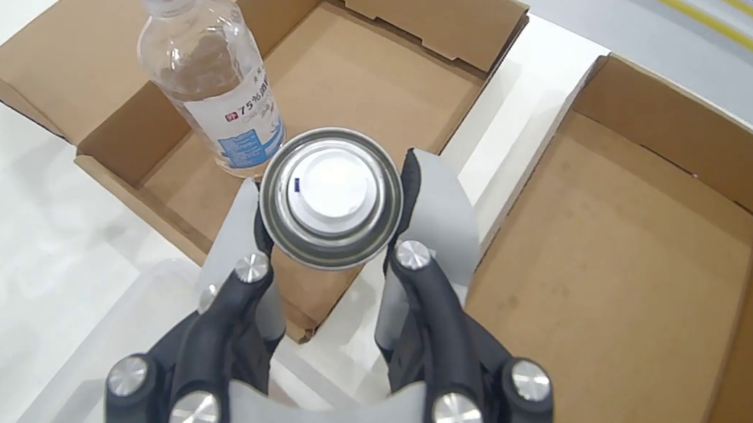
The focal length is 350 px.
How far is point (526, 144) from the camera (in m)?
0.314
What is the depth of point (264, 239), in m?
0.099
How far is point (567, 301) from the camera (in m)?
0.259
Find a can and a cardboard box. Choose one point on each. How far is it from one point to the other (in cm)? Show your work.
Can: at (331, 197), depth ≈ 8.6 cm
Cardboard box: at (373, 40), depth ≈ 36.2 cm
Gap across the image ≈ 16.0 cm
Depth gap = 36.2 − 8.6 = 27.6 cm
Total distance = √(gap across the image² + depth gap²) = √(16.0² + 27.6²) = 31.9 cm
